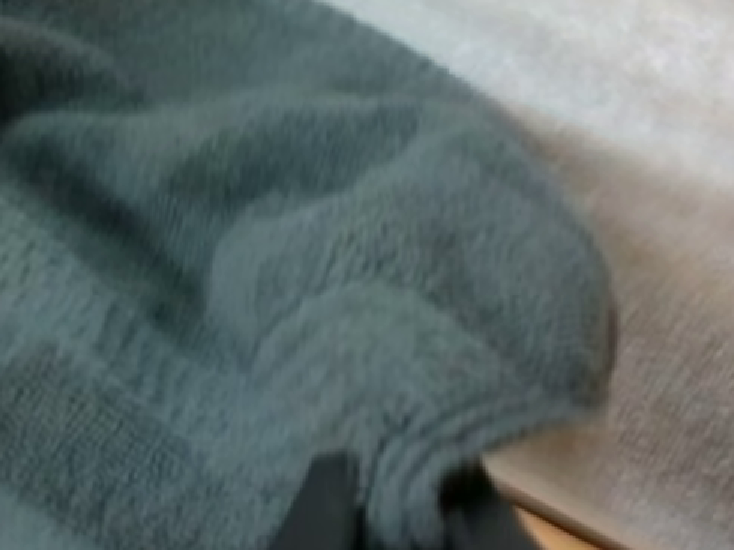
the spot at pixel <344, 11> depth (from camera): 39.2 cm
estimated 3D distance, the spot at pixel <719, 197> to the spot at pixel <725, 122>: 2.9 cm
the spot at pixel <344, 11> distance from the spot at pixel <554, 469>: 20.8 cm
